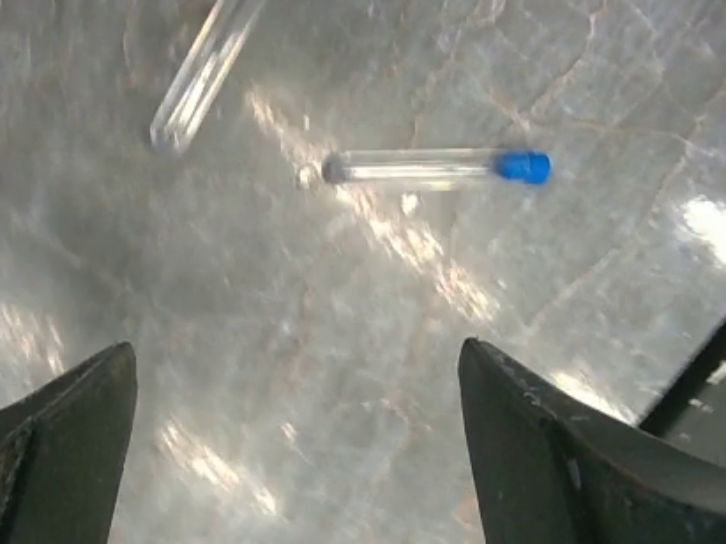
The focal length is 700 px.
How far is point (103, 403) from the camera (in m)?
0.124
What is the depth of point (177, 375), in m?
0.251
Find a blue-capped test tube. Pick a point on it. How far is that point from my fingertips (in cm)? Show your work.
Where the fingertips would meet: at (297, 357), depth ~ 14.9 cm
Blue-capped test tube: at (234, 16), depth ~ 23.6 cm
Ahead = object depth - fingertip depth = 23.6 - 14.9 = 8.7 cm
Right of the fingertips ~ -2.3 cm
Down from the fingertips ~ -10.5 cm
Total distance = sqrt(ahead**2 + right**2 + down**2) = sqrt(8.7**2 + (-2.3)**2 + (-10.5)**2) = 13.8 cm
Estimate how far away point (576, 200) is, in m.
0.282
